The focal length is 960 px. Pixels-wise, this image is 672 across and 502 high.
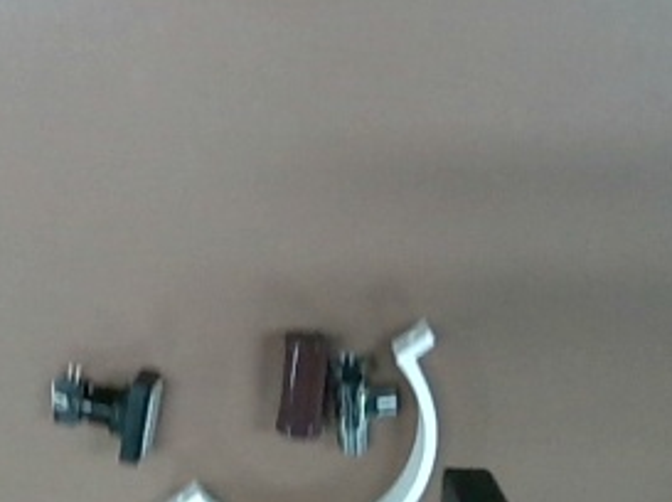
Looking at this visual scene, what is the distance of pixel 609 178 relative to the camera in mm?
606

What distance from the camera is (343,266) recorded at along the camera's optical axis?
59.5cm

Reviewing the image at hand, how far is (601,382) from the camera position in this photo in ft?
2.081

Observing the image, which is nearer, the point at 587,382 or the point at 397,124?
the point at 397,124

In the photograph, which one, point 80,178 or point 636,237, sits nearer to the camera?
point 80,178

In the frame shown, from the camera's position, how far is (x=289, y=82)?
0.565m

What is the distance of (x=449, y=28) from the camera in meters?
0.572

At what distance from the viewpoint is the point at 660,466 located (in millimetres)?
653

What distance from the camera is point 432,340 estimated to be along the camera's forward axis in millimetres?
599

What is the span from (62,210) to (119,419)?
13.0 centimetres

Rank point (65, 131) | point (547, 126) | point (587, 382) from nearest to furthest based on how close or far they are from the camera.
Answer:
point (65, 131) → point (547, 126) → point (587, 382)

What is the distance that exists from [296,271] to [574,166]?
18.2 centimetres

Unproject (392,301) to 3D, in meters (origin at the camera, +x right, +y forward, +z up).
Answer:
(0.033, 0.604, -0.030)

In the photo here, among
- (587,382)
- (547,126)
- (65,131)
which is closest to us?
(65,131)

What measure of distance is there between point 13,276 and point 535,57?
0.343m

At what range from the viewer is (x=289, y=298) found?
23.39 inches

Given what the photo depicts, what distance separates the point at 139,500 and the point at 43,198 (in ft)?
0.663

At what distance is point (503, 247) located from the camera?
0.606m

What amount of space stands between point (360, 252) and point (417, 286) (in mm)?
42

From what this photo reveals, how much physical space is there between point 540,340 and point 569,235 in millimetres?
69

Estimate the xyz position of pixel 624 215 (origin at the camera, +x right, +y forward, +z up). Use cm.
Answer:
(17.5, 61.3, 2.4)

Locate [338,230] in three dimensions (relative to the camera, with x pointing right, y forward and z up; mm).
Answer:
(0, 589, 14)

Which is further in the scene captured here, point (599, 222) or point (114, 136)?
point (599, 222)
